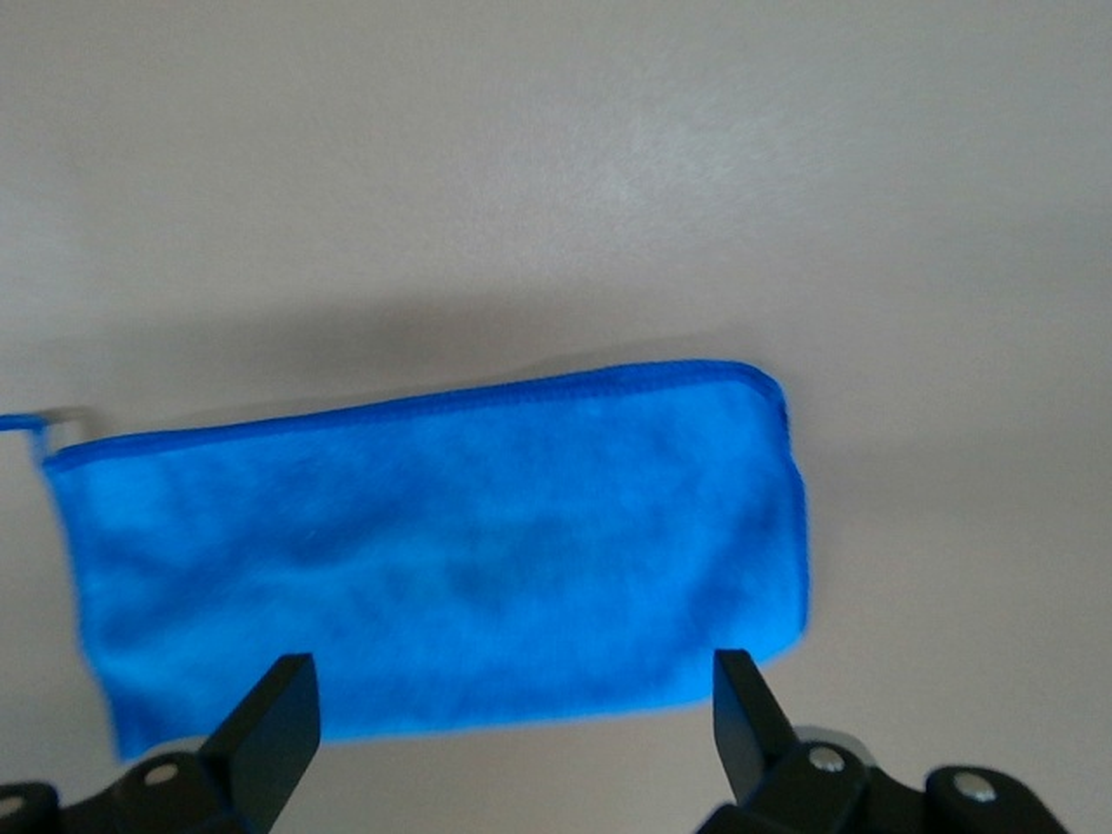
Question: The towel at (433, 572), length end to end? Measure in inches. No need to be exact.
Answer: Approximately 12 in

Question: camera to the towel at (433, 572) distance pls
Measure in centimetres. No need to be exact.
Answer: Approximately 28 cm

